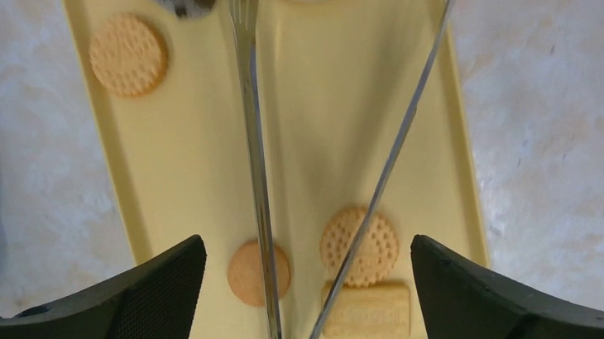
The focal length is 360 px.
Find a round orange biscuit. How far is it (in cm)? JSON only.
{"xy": [127, 49], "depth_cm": 21.8}
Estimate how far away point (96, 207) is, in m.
0.248
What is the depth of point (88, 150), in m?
0.243
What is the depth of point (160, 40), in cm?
22.1
